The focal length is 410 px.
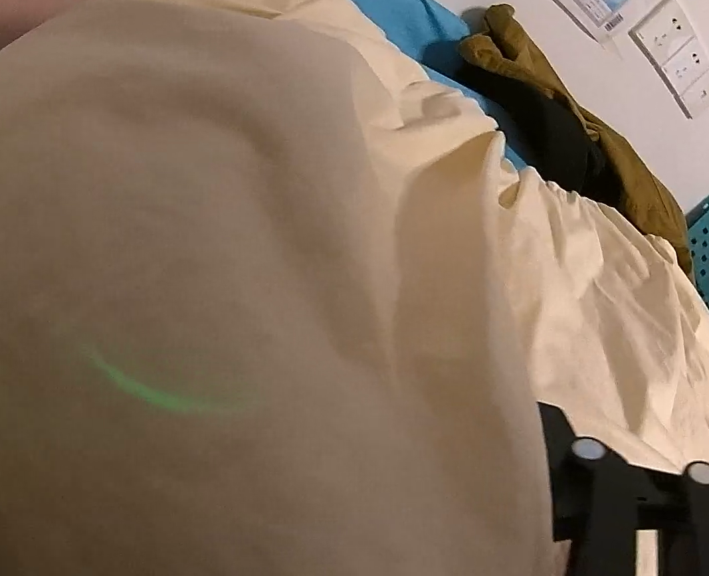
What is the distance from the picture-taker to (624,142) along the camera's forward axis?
32.6 centimetres

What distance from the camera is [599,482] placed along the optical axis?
0.200 feet

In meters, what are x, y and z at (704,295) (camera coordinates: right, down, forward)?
(0.758, 0.026, 0.652)

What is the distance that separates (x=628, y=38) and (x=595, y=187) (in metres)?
0.24

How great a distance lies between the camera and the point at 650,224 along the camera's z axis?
0.31 metres

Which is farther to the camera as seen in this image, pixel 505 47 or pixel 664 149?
pixel 664 149

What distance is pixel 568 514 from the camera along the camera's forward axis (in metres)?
0.06

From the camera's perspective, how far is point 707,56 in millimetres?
341

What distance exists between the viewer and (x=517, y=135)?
0.33 metres

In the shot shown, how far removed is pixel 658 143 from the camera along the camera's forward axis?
1.647 ft

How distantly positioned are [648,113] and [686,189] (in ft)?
0.98

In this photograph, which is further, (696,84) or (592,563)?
(696,84)

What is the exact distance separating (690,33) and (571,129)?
0.32m

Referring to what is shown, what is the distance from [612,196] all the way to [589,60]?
20.7 cm

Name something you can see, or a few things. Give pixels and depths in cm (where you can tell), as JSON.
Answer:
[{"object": "plain cream cotton garment", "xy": [188, 224]}, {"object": "olive-brown jacket", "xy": [612, 158], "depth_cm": 30.6}]

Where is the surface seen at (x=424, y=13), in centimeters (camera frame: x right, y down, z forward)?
(5.8, -25.3, 31.3)

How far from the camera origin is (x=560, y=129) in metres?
0.29

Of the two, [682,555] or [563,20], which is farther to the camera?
[563,20]
